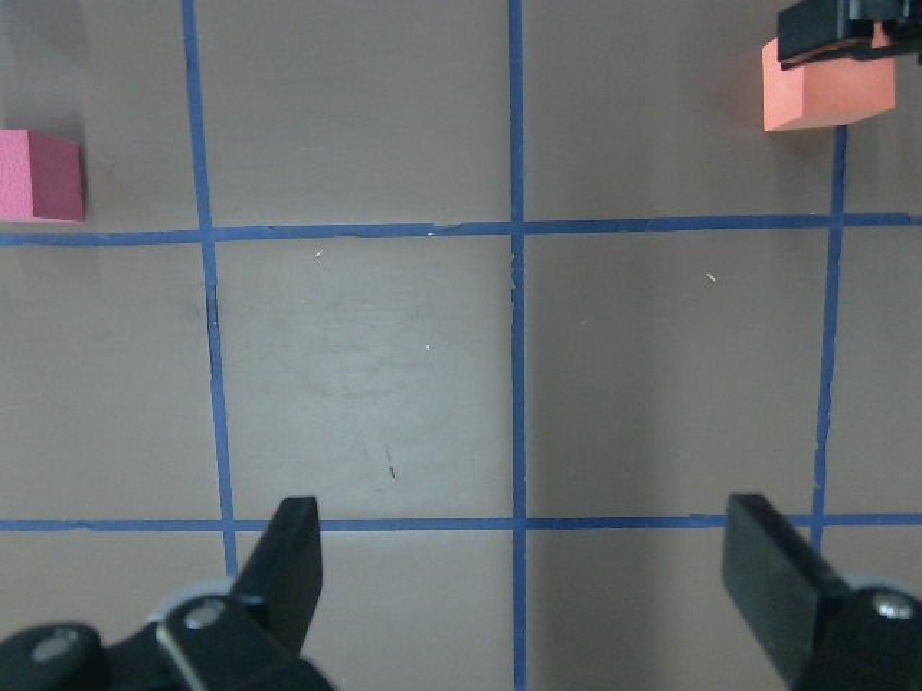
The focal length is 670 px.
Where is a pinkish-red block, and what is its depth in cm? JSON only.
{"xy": [39, 164], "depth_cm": 46.6}
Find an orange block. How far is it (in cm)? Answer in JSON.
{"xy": [833, 92], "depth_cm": 43.3}
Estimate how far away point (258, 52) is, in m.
0.497
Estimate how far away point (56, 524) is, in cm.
55.8
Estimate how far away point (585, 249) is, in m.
0.513
